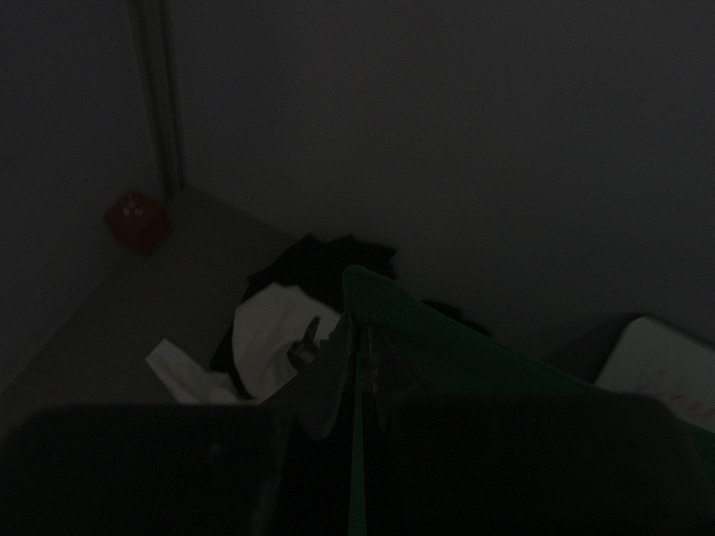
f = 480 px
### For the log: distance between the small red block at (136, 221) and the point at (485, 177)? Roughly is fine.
The distance is about 43cm.

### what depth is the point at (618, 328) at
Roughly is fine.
Maybe 58cm.

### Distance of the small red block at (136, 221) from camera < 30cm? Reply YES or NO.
NO.

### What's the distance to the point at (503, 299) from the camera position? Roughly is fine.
About 64cm from the camera.

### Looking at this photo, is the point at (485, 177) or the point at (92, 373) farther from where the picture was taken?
the point at (92, 373)

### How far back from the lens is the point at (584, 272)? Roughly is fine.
Approximately 54cm.

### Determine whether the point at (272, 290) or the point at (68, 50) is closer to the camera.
The point at (68, 50) is nearer.

